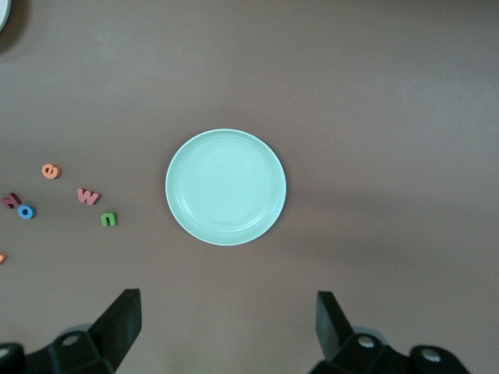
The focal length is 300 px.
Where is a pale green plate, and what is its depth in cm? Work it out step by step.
Pixel: (226, 187)
Edge pixels: (165, 187), (286, 187)
Apparent span = 286 - 165 = 121 px
Real span ≈ 20.0 cm
Depth = focal length · real span / apparent span = 300 · 20.0 / 121 = 49.6 cm
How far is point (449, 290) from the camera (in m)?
0.567
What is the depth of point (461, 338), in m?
0.590
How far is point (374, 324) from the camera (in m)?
0.584
